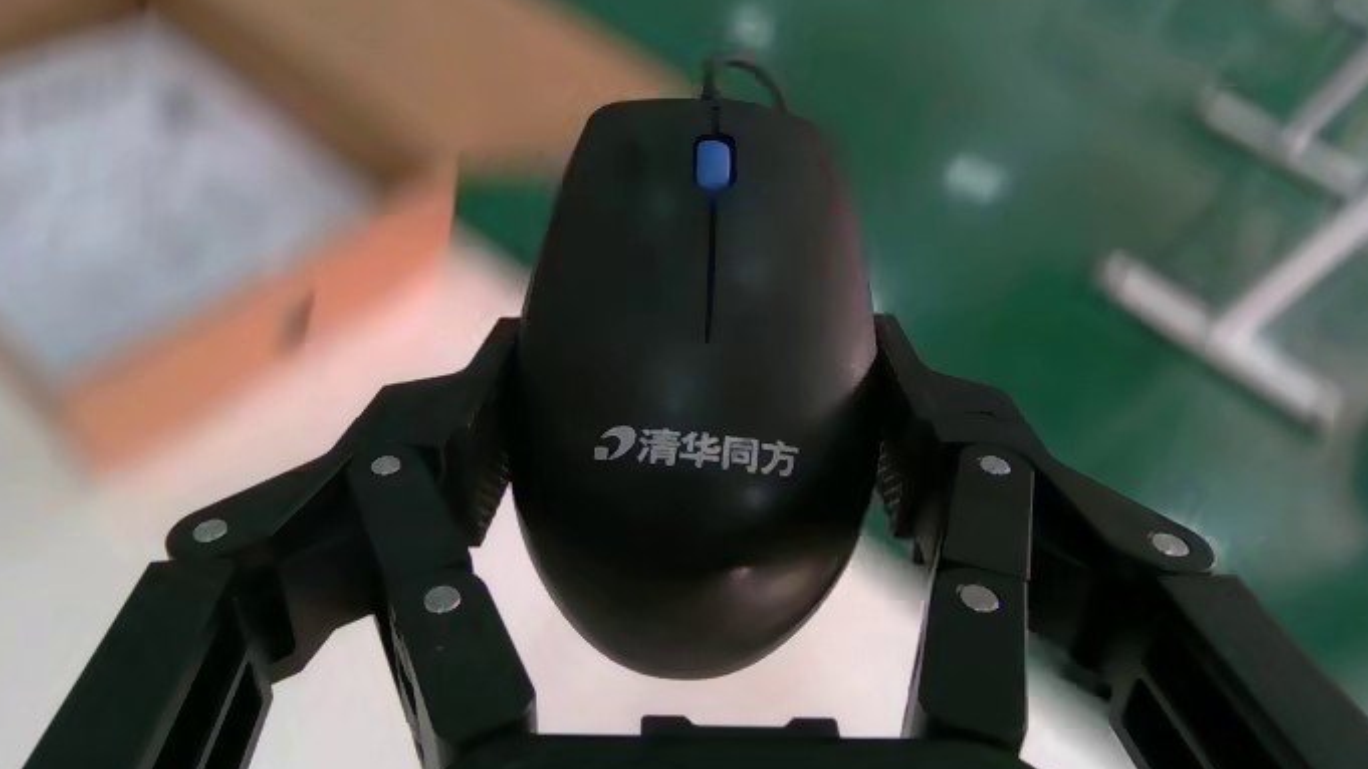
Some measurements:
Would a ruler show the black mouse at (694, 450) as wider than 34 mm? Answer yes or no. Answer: Yes
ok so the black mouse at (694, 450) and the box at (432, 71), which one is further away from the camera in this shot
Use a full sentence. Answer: Given the black mouse at (694, 450) and the box at (432, 71), the farther one from the lens is the box.
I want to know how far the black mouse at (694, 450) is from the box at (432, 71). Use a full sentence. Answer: The Euclidean distance from the black mouse at (694, 450) to the box at (432, 71) measures 36.3 cm.
